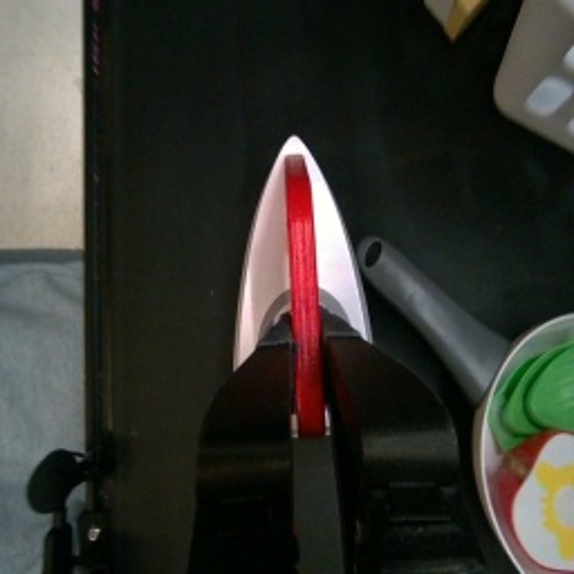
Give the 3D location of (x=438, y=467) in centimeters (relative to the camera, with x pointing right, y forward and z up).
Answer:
(3.1, 7.1, -2.7)

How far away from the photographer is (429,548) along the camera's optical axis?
6.3cm

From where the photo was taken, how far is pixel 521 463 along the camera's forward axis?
18.9 centimetres

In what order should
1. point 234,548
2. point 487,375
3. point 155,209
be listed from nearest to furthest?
point 234,548, point 487,375, point 155,209

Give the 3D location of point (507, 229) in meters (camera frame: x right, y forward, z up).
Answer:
(0.144, 0.228, 0.029)

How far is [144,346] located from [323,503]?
150 mm

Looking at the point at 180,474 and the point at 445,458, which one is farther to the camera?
the point at 180,474

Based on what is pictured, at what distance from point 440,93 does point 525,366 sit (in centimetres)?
14.7

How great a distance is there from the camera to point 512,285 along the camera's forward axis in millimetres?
222

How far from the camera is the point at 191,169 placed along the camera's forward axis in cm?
26.5

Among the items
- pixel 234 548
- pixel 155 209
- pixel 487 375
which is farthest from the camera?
pixel 155 209

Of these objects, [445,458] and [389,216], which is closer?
[445,458]

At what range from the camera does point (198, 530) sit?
6.8cm

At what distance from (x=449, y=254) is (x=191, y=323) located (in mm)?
179

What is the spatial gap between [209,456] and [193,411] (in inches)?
7.29

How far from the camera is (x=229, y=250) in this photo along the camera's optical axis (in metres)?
0.252

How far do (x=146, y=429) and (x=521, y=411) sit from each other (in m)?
0.238

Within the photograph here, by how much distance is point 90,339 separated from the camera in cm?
26.7

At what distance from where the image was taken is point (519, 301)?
8.64 inches

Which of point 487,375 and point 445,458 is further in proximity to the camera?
point 487,375

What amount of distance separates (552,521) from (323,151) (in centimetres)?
20.8

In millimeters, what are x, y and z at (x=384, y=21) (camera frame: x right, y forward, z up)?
(72, 258, 148)

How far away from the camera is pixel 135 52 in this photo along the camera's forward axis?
28.4 cm
